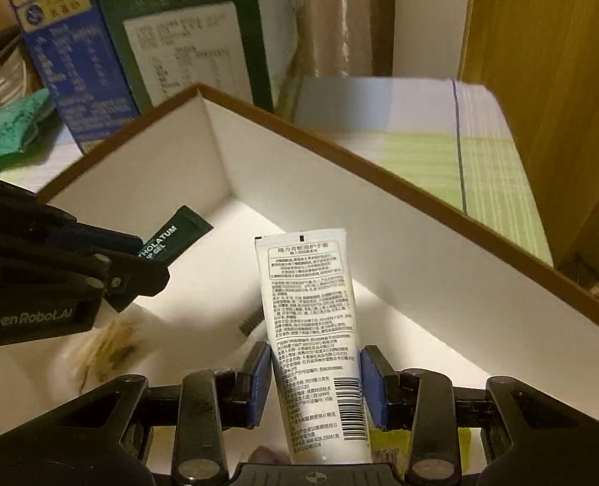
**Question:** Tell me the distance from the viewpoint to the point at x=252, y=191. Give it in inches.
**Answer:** 12.4 in

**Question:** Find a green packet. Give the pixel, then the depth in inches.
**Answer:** x=12, y=129, 16.3 in

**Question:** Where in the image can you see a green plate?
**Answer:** I can't see the green plate here.

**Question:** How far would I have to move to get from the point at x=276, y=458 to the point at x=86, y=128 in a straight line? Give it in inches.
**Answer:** 13.3 in

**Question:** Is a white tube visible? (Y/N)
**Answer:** Y

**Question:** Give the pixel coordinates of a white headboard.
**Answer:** There isn't a white headboard in this view.

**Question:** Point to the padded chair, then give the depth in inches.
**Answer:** I can't answer that: there isn't a padded chair in the photo.

